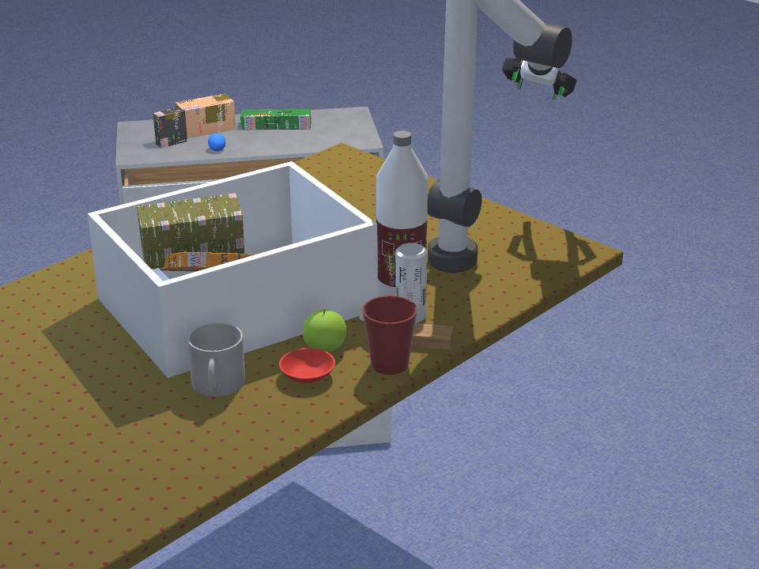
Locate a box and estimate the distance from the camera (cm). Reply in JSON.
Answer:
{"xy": [190, 227], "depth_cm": 225.8}

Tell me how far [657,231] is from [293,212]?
2.197 meters

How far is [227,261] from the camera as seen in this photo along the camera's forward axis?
222.7 cm

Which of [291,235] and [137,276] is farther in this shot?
[291,235]

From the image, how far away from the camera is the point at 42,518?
1.877m

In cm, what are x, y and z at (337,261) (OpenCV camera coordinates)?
(-7.1, -3.8, 226.7)

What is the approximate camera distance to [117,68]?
575.9 cm

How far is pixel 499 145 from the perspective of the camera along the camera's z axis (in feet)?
16.554

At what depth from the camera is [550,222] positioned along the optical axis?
176.94 inches

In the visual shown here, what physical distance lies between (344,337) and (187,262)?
0.932ft

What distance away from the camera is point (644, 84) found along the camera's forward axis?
556.8 cm

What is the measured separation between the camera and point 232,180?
243.1 centimetres

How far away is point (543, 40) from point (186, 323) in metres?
0.768

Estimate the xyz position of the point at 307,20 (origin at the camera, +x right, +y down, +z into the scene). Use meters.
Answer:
(-0.334, -1.230, 6.286)

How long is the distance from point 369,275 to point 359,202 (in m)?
0.440

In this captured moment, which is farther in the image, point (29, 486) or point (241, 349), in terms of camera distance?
point (241, 349)

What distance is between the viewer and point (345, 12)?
251.72 inches

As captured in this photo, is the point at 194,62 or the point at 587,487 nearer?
the point at 587,487

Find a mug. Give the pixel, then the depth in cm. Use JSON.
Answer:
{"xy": [217, 359], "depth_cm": 210.0}
